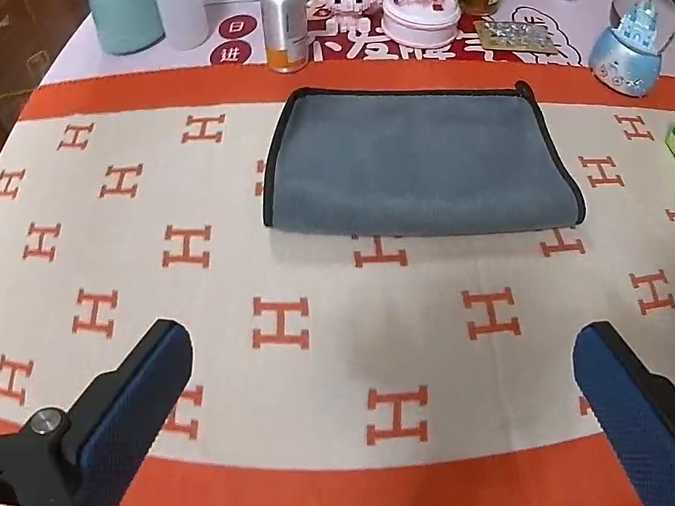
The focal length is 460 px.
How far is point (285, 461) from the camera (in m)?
0.289
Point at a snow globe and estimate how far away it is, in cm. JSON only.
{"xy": [625, 56], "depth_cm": 51.1}
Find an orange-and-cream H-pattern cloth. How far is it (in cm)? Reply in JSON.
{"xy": [382, 401], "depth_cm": 32.2}
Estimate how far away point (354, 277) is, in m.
0.383
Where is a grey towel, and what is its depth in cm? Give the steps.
Position in the image: (366, 164)
Endpoints: (267, 164), (558, 157)
Size in pixels = √((558 − 267)² + (164 − 157)²) = 291 px
Real size ≈ 29.3 cm
Depth = focal length × real size ÷ size in pixels = 460 × 29.3 ÷ 291 = 46.3 cm
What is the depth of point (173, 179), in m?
0.433
